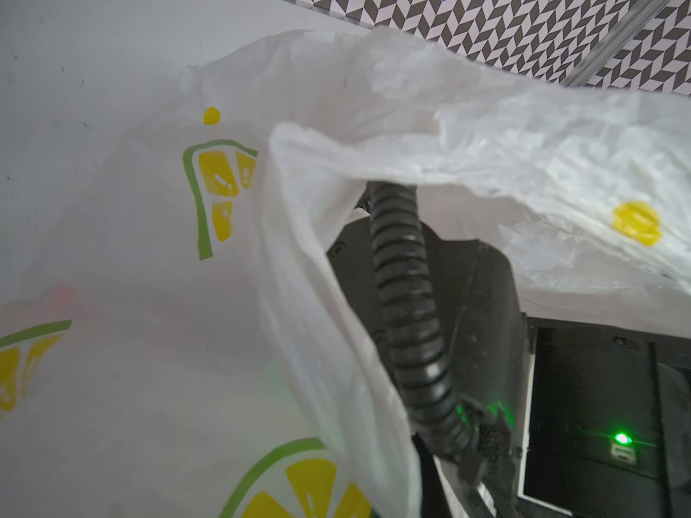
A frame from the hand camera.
<question>Can you measure the point at column 174, row 67 to the point at column 445, row 27 in cm? Digits only.</question>
<answer>44.0</answer>
<question>How far is the point at column 474, row 37 from the point at column 572, row 38 in cm? Digits only.</question>
<answer>22.6</answer>
<question>Work out how far the point at column 543, row 54 is from the point at column 556, row 34. Measure in cm. Digits only.</question>
<answer>3.8</answer>
<question>Find the depth of the point at column 474, row 37. Measure in cm. Digits only.</question>
<answer>53.4</answer>
<question>Which sits further from the lens, the point at column 556, row 34 or the point at column 174, row 67?</question>
<answer>point at column 556, row 34</answer>
<question>How far back from the lens is the point at column 543, row 54 in cm? Digits only.</question>
<answer>58.0</answer>
